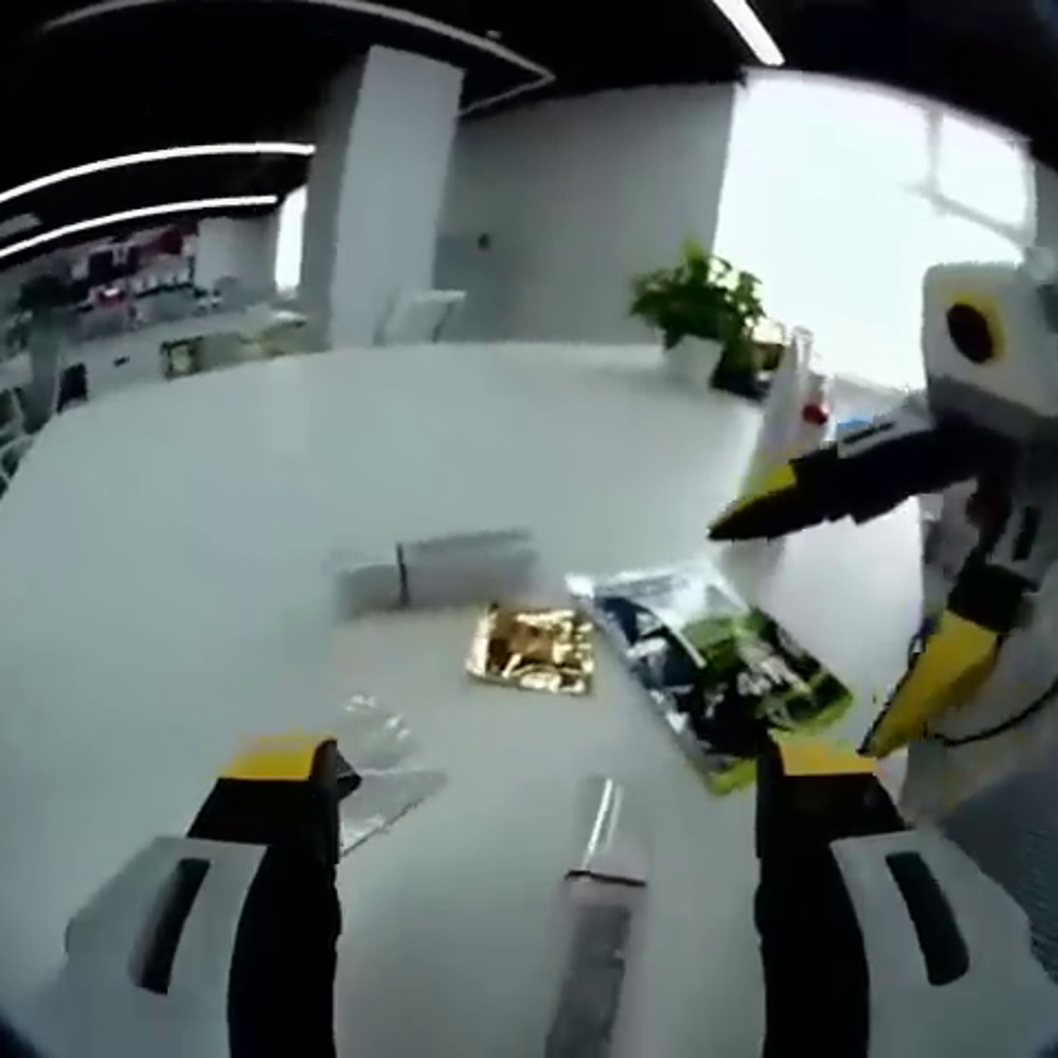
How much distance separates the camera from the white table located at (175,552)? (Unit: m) roughly 0.257 meters
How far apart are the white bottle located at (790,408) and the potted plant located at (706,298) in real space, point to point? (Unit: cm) roughly 85.0 centimeters
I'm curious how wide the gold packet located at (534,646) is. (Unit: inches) roughly 2.5 inches
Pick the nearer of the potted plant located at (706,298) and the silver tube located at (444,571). the silver tube
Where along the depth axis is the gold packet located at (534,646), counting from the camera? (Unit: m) roughly 0.239 meters
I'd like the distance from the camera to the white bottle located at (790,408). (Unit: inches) roughly 10.9 inches
